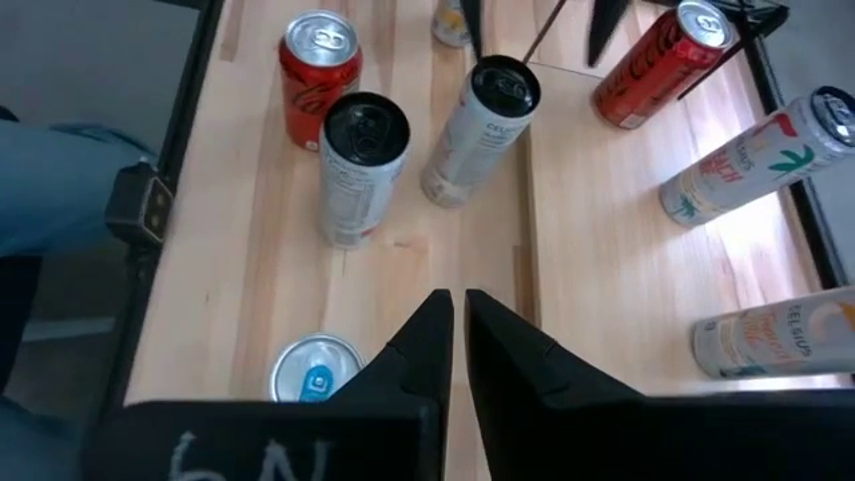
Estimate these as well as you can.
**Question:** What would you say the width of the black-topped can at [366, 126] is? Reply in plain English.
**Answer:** Probably around 5.2 cm.

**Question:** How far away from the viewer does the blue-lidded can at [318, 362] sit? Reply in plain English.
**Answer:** That's 23.8 cm.

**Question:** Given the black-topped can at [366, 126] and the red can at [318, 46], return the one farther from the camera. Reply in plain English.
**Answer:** Farther: the red can

